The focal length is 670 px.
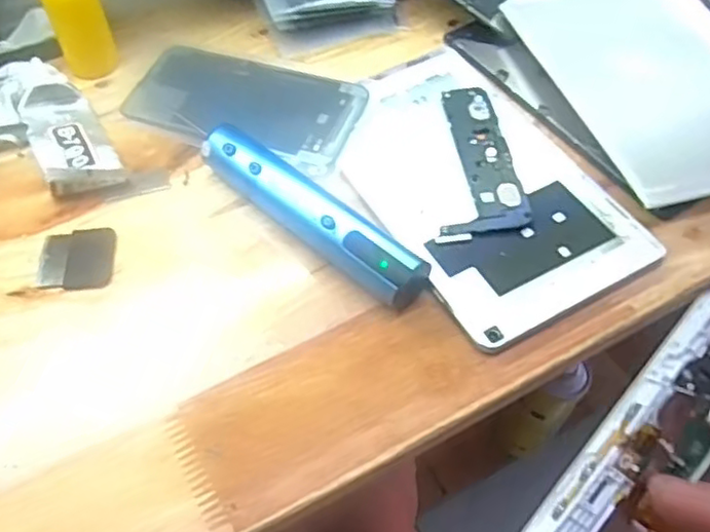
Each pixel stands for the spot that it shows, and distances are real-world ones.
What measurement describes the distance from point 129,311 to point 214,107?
14.7cm

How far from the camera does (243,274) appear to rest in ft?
1.192

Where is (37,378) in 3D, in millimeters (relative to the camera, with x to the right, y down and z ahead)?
(-160, 57, 328)

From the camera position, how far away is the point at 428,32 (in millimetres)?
472

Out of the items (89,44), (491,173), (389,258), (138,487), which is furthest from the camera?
(89,44)

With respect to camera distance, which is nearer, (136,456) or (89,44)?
(136,456)

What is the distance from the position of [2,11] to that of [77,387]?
1.004ft

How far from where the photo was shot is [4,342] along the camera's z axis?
338 millimetres

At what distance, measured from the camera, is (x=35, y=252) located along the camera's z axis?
36.5 cm

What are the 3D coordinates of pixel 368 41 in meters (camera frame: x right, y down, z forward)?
(0.009, -0.157, 0.467)

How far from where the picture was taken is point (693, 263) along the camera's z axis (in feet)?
1.206

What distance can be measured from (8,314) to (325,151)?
0.657ft

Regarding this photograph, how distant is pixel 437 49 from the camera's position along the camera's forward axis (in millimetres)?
460

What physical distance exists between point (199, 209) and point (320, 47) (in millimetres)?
154

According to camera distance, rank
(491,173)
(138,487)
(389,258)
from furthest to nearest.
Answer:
(491,173), (389,258), (138,487)

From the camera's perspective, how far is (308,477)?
30.2cm

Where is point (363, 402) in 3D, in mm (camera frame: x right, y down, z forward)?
(4, 66, 322)

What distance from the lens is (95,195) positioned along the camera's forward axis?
0.393 metres

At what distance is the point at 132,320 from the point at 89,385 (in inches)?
1.57

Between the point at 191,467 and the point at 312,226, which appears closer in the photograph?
the point at 191,467

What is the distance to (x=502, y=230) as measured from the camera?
1.235 ft

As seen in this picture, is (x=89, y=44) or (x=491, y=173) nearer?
(x=491, y=173)

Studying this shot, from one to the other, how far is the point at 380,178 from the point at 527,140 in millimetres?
94
